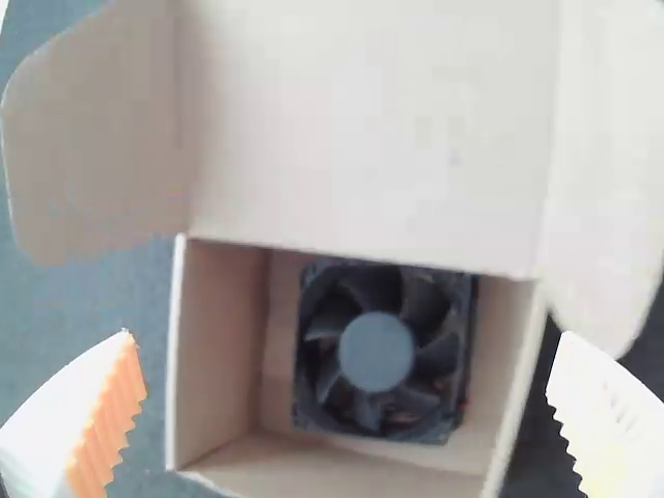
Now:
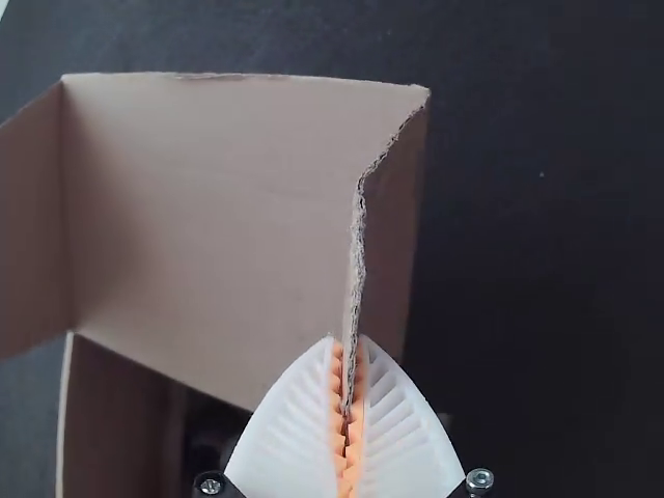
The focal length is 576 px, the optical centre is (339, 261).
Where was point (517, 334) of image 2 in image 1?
hidden
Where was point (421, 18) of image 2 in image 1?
out of view
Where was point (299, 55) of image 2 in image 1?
out of view
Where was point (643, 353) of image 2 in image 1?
out of view
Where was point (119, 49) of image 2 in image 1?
out of view
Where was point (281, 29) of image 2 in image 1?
out of view
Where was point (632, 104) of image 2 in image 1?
out of view
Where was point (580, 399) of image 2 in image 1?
out of view
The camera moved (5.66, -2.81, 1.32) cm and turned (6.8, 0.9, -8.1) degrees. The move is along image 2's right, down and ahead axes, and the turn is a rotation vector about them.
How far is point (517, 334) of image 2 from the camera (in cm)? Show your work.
Same point in image 1: hidden, so can't triangulate
Estimated depth ≈ 26.4 cm
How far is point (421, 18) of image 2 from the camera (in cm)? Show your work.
Same point in image 1: out of view, so can't triangulate
Estimated depth ≈ 30.2 cm
